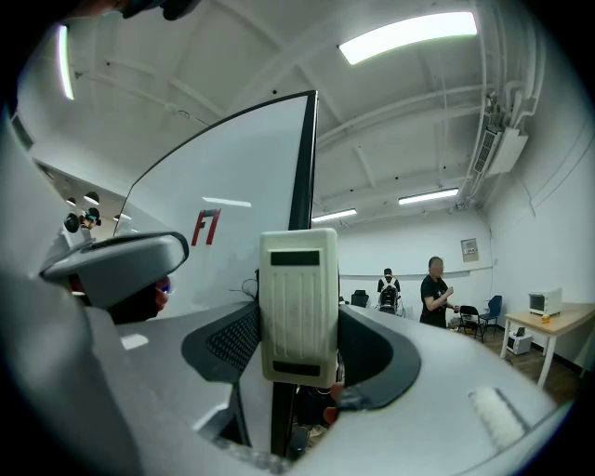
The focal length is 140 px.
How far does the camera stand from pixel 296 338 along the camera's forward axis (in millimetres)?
77

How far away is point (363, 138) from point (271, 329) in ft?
8.340

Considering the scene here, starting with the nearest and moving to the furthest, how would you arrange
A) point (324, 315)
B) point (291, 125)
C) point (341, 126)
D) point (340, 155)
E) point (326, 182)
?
point (324, 315) < point (291, 125) < point (341, 126) < point (340, 155) < point (326, 182)

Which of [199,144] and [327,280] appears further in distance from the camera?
[199,144]

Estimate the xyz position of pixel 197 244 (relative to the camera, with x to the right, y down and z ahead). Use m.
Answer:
(-0.145, 0.014, 0.175)

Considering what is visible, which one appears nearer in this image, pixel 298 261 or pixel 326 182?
pixel 298 261

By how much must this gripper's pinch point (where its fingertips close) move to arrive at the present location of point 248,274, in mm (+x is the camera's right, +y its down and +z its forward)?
(-47, -12, 35)

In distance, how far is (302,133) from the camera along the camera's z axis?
185mm

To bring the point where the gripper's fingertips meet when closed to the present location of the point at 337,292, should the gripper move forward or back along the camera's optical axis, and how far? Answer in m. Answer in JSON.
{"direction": "back", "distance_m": 0.024}

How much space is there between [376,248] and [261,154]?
4.288 meters

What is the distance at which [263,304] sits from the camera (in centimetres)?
8.5

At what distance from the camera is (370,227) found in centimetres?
403.2

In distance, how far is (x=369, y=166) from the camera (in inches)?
96.83

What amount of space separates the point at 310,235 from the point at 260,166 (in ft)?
0.503

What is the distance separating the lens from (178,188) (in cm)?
24.6

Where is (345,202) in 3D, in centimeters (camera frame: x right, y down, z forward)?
(114.9, -84.2, 343.0)

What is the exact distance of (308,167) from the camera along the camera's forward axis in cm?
16.0

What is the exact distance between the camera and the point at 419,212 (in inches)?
121.35

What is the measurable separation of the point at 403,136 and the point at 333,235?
2766 mm

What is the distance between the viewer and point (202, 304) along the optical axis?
14.5 cm

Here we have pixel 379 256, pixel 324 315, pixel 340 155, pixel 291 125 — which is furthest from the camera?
pixel 379 256

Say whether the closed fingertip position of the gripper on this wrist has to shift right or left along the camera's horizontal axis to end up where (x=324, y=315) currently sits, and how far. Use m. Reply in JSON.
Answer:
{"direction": "right", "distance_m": 0.022}

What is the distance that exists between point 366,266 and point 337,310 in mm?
4335

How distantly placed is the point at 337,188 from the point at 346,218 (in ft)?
3.911

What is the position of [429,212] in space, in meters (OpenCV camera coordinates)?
(3.463, -0.618, 2.982)

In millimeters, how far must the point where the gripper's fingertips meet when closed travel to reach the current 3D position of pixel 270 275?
34

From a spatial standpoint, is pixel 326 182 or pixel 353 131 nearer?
pixel 353 131
